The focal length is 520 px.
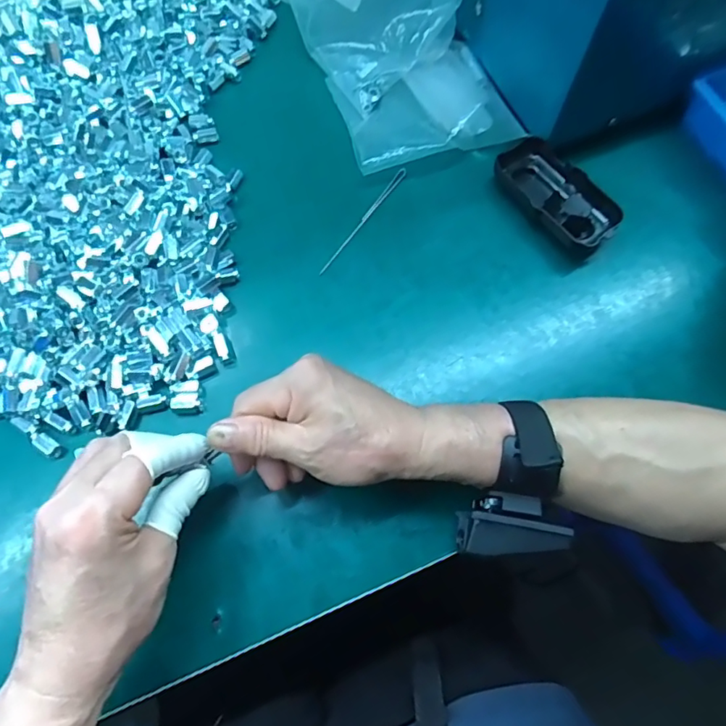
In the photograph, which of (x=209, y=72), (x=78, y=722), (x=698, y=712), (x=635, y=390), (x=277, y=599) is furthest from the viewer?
(x=698, y=712)

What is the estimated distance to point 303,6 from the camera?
504mm

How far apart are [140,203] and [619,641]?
38.69 inches

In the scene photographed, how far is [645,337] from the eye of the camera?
40.6cm

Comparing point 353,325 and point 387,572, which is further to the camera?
point 353,325

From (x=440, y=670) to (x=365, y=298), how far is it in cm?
32.5

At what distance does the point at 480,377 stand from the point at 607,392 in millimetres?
95

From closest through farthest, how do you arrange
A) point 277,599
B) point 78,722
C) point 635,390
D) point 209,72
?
1. point 78,722
2. point 277,599
3. point 635,390
4. point 209,72

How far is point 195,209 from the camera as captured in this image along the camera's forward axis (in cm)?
43.3

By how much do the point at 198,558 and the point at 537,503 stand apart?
0.749 ft

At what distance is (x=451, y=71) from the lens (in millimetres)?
478

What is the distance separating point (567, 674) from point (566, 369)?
29.03 inches

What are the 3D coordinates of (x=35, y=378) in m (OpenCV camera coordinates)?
(-0.238, 0.011, 0.382)

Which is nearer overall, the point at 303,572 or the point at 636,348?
the point at 303,572

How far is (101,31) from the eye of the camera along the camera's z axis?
0.472m

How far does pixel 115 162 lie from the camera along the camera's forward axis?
17.15 inches

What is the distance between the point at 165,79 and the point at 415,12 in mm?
233

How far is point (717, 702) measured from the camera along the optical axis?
2.705 feet

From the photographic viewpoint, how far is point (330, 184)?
0.464 m

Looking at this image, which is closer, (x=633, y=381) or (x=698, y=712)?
(x=633, y=381)

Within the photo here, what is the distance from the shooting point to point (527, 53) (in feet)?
1.492

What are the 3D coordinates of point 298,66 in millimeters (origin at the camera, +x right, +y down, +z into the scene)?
(-62, -288, 508)

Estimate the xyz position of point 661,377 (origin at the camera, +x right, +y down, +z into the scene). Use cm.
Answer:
(22.9, 1.1, 40.2)
